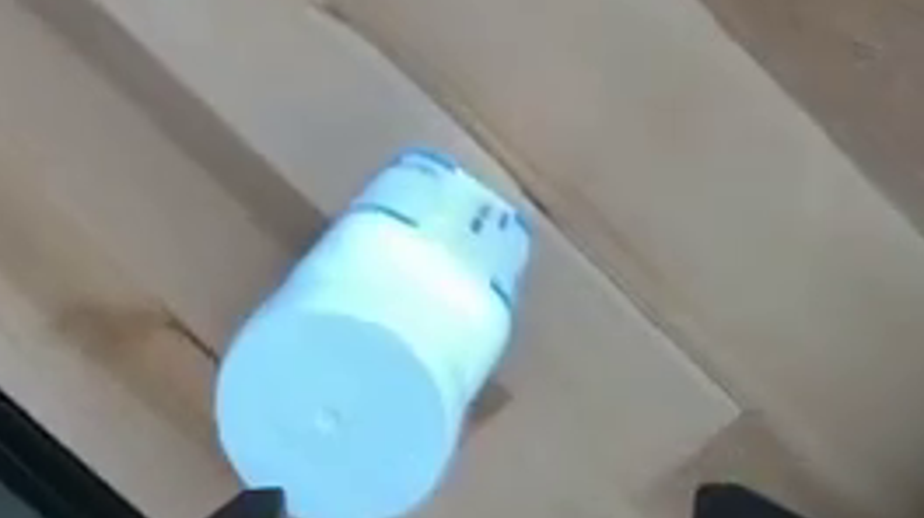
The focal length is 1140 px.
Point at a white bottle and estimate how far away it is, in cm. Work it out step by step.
Position in the image: (365, 351)
Opposite edges: (288, 280), (466, 404)
Apparent size = √((466 - 288)² + (404 - 280)²) = 217 px
Actual size ≈ 3.5 cm
Depth = focal length · actual size / apparent size = 1140 · 3.5 / 217 = 18.4 cm
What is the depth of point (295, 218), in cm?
25.9
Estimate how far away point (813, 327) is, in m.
0.25
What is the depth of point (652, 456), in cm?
26.6
